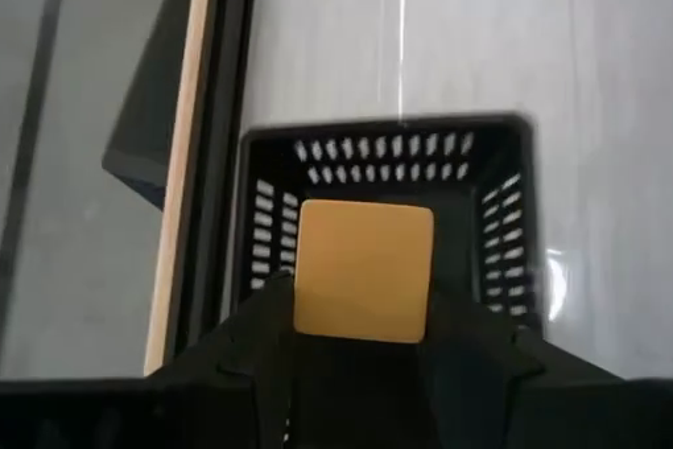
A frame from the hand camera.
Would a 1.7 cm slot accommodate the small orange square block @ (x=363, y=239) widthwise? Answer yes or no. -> No.
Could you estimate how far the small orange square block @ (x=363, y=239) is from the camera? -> About 0.097 m.
